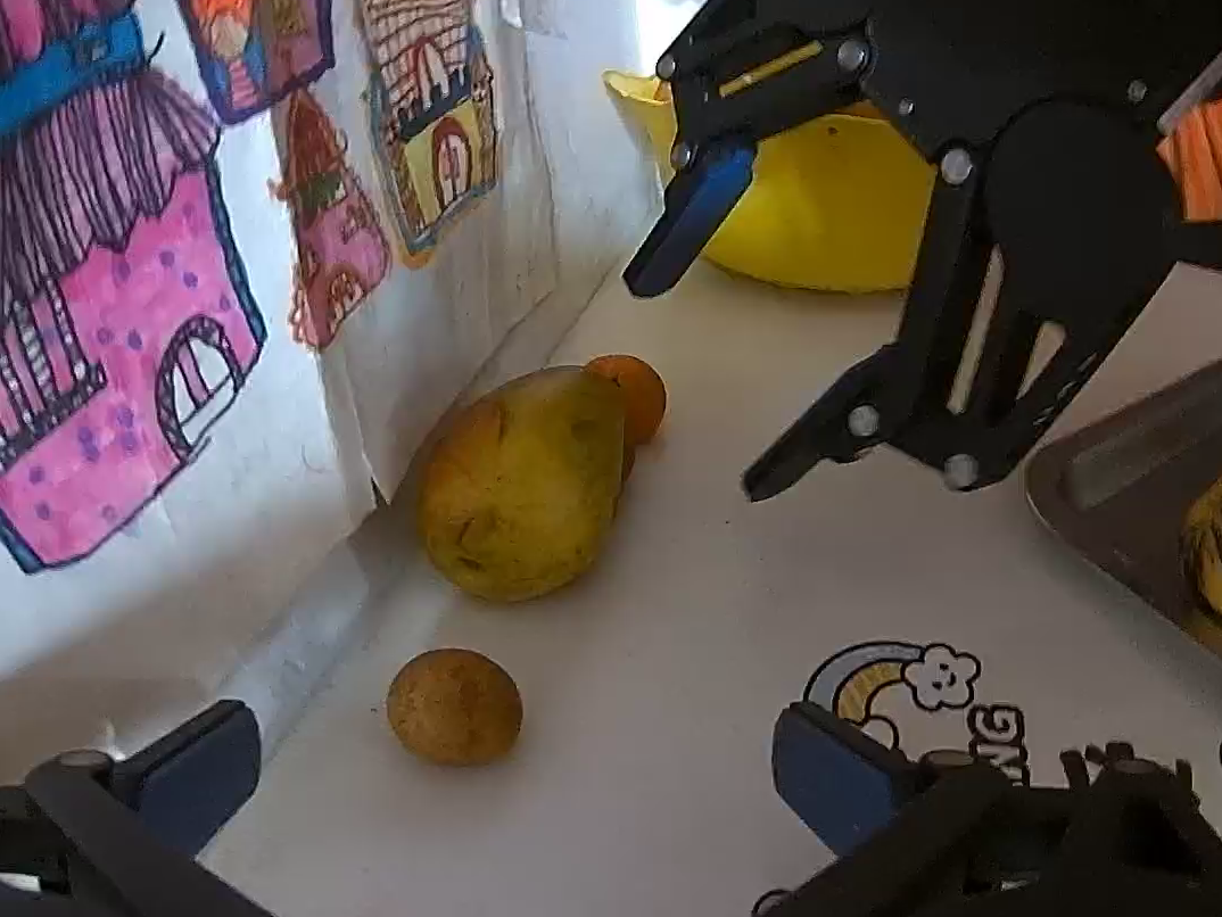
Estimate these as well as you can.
Let's figure out how wide the little brown fruit located at (454, 704) is.
30 millimeters.
How far is the little brown fruit located at (454, 704) from me, looking through this camera?
176 millimeters.
